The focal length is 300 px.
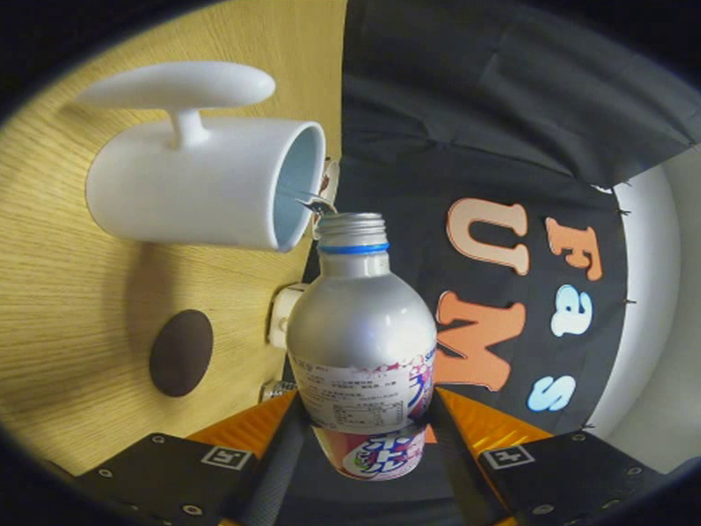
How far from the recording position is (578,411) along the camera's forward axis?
2.393 ft

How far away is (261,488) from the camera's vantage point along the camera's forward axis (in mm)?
59

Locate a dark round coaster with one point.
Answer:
(181, 352)

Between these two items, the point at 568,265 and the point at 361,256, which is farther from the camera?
the point at 568,265

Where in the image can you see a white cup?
(199, 186)

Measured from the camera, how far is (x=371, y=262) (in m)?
0.108

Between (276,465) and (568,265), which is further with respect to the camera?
(568,265)

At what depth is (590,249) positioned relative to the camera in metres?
0.791

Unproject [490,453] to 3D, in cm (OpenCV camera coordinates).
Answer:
(4.3, 6.6, 6.5)

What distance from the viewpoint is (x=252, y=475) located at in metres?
0.061

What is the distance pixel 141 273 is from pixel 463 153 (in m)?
0.949

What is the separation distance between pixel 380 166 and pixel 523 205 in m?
0.473

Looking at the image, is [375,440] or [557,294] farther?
[557,294]

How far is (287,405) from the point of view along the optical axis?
0.386 feet

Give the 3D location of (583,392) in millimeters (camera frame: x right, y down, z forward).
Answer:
(857, 519, 736)

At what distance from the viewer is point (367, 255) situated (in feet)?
0.350

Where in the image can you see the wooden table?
(45,268)

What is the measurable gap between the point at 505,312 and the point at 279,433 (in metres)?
0.856

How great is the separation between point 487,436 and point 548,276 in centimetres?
91.6

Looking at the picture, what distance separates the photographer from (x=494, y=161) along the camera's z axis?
2.757ft

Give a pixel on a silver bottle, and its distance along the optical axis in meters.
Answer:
(362, 322), 0.099 meters
